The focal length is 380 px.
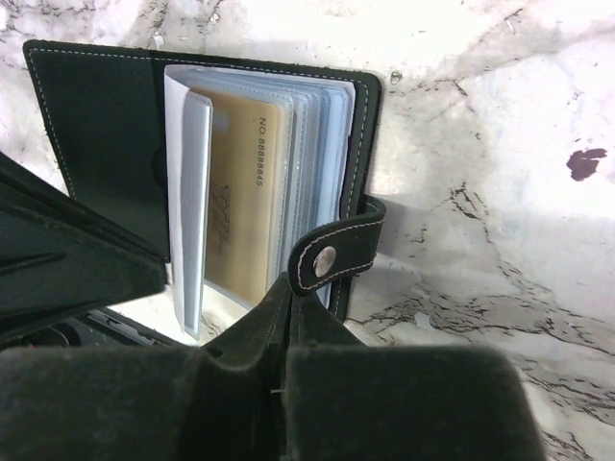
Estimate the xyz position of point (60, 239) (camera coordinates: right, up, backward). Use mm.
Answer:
(-84, -2, -125)

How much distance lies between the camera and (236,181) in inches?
5.76

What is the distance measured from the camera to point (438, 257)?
13.5cm

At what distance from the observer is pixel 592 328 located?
0.386 ft

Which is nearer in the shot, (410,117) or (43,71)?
(410,117)

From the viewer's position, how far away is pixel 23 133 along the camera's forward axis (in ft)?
0.834

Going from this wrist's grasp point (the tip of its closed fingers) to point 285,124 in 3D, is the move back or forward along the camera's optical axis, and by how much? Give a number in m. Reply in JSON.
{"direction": "back", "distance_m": 0.021}

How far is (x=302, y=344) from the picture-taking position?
8.1cm

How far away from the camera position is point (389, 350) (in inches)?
1.32

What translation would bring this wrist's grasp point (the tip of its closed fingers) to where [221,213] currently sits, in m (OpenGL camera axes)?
(-0.031, 0.028, -0.008)

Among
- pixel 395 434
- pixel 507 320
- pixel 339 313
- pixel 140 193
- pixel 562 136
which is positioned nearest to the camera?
pixel 395 434

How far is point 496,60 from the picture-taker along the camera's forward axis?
0.107m

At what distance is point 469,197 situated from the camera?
0.123 meters

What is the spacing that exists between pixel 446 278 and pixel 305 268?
5.9cm

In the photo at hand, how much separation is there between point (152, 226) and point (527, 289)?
0.578 ft

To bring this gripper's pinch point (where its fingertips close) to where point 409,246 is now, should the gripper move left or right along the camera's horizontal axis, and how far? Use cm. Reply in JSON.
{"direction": "right", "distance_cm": 4.3}

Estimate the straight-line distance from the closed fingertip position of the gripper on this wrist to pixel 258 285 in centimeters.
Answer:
2.1

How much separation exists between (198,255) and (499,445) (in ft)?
0.432

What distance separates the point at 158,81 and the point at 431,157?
4.86 inches

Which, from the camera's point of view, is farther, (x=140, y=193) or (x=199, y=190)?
(x=140, y=193)

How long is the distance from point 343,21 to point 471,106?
0.051 meters

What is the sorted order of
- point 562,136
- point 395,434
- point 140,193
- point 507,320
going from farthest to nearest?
point 140,193 > point 507,320 > point 562,136 > point 395,434

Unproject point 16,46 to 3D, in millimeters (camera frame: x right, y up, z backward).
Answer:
(-176, 112, -223)

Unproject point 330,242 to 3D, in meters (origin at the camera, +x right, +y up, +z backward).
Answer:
(0.006, -0.003, -0.111)

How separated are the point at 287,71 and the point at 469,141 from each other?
69 millimetres

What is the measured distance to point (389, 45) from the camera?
0.120m

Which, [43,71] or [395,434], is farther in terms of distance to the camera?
[43,71]
